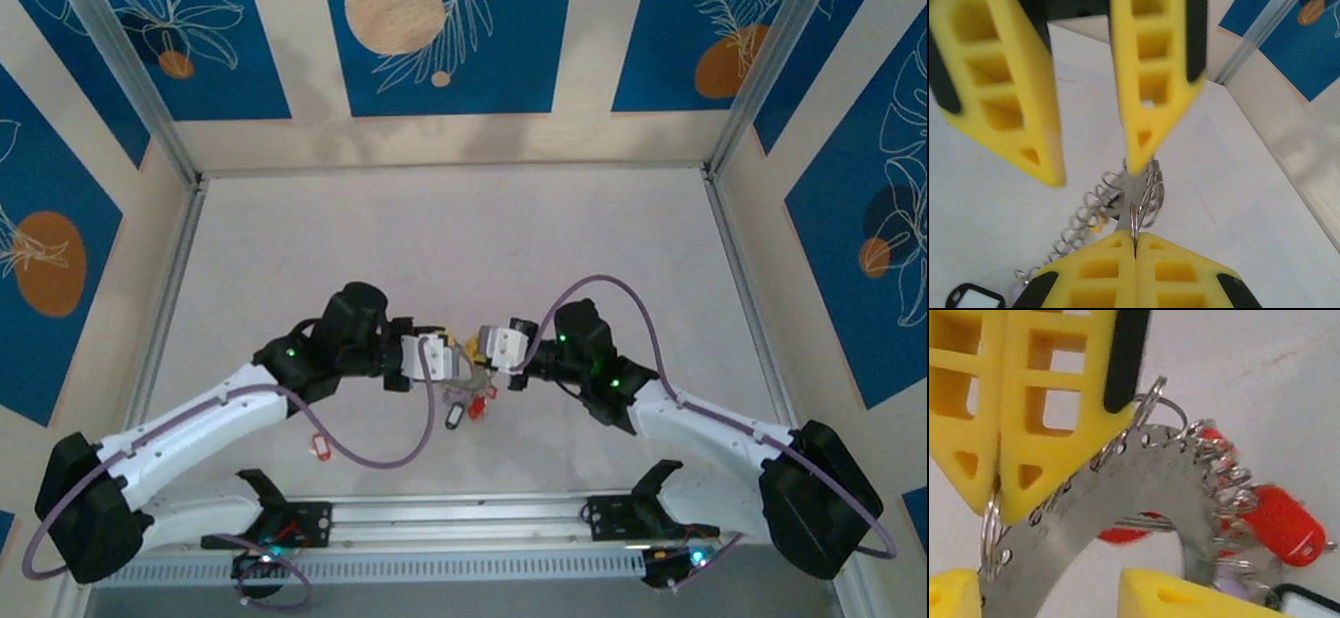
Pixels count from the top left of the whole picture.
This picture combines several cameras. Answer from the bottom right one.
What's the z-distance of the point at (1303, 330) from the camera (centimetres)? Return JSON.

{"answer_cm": 29.3}

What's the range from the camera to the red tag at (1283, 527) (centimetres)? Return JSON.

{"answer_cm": 23.2}

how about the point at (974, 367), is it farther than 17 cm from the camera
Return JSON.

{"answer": false}

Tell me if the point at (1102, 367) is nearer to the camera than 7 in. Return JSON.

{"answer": true}

